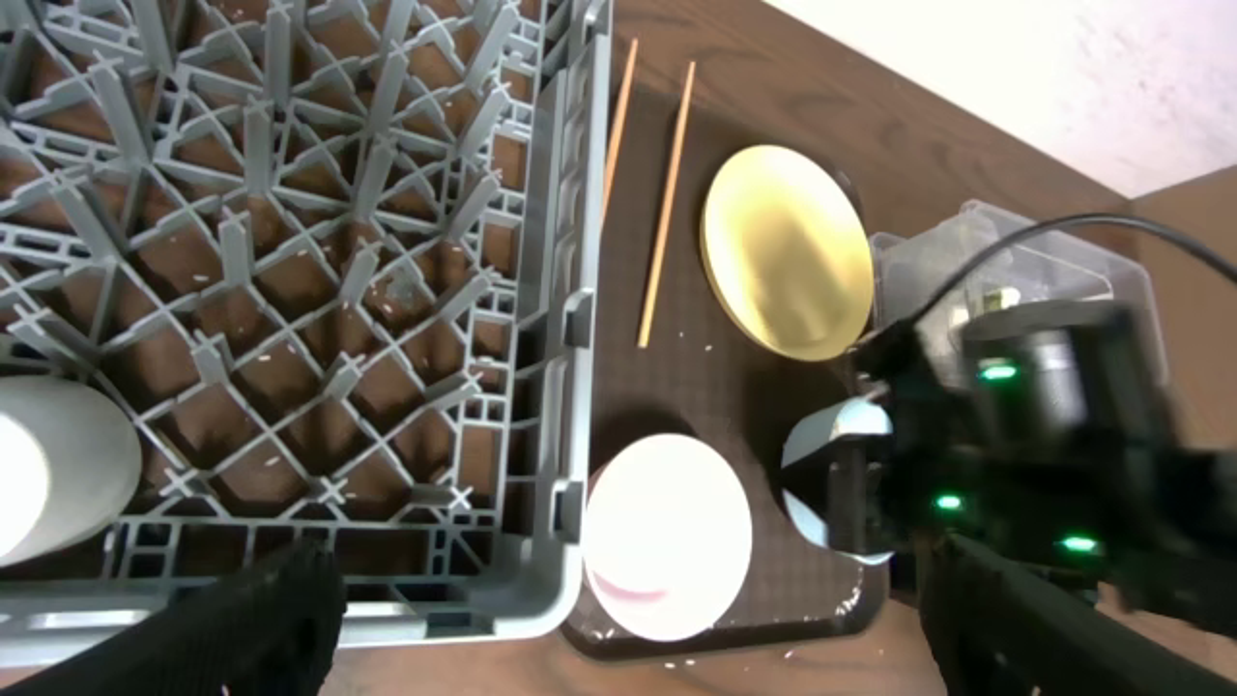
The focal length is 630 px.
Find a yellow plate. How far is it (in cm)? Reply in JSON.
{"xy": [783, 242], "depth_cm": 53.2}
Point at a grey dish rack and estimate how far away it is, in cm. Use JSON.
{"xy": [302, 167], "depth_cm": 34.6}
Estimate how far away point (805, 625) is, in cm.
46.9
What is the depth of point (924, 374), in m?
0.36
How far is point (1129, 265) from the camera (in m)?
0.66
